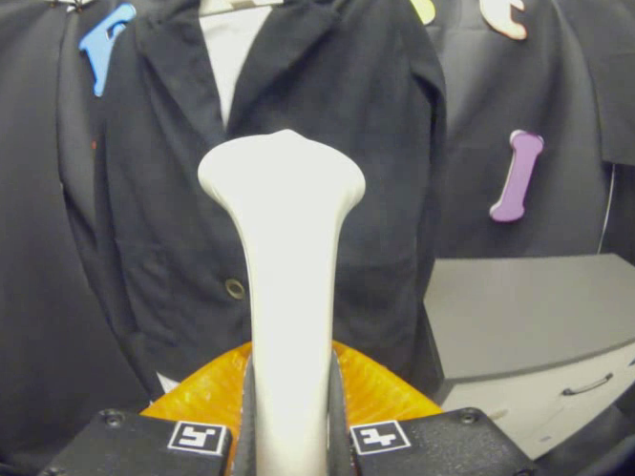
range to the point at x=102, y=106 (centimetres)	28.1
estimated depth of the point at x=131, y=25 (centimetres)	25.1
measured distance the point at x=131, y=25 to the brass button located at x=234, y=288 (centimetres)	42.4
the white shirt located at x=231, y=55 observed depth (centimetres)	27.1
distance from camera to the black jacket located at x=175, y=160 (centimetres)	28.6
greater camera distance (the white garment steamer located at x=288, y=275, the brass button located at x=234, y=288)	brass button
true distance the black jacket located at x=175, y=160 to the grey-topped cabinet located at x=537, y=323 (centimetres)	48.7
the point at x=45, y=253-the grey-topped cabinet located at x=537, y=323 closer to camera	grey-topped cabinet located at x=537, y=323
